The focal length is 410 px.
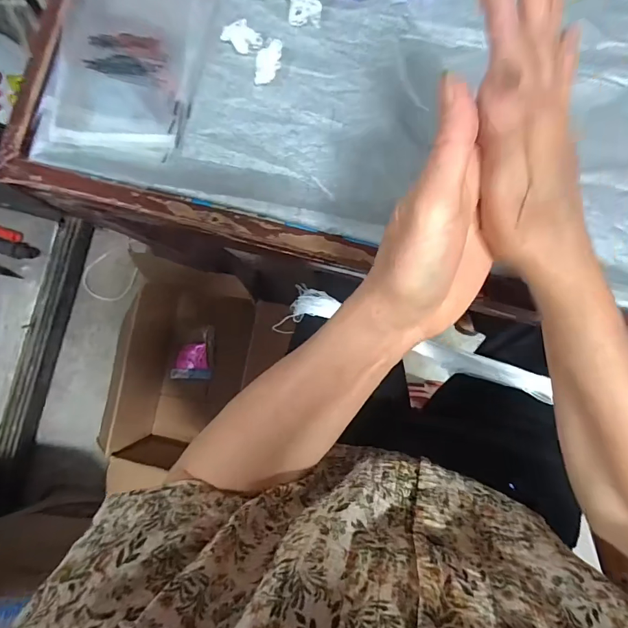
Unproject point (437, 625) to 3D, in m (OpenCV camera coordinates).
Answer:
(0.065, 0.162, 0.210)

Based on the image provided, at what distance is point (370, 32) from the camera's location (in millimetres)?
384

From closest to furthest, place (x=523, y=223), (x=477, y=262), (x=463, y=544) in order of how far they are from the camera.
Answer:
(x=523, y=223), (x=477, y=262), (x=463, y=544)

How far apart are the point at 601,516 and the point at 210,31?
1.754 feet

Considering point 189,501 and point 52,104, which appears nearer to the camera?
point 189,501

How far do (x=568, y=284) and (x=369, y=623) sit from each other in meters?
0.213

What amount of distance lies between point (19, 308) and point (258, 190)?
974 mm

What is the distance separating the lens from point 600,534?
0.296 metres

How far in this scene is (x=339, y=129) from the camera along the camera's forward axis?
376 mm

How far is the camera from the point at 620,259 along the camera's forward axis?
0.334 m

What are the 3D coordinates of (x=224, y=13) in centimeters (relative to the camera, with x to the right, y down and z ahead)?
(-8.7, -29.2, 40.2)

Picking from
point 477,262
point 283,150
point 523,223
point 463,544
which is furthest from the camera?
point 283,150

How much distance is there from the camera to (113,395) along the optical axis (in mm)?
994

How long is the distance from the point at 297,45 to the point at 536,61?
0.240 metres

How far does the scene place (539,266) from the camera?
23.6 centimetres

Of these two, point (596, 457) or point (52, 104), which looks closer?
point (596, 457)

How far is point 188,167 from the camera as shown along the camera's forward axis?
38.8 cm

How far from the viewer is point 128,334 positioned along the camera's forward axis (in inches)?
38.12

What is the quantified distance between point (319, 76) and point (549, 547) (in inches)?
16.79

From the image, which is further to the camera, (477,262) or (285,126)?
(285,126)

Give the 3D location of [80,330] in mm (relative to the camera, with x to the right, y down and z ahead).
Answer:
(-657, 46, 1165)

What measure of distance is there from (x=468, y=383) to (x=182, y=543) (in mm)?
437

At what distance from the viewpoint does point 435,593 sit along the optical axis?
226 millimetres
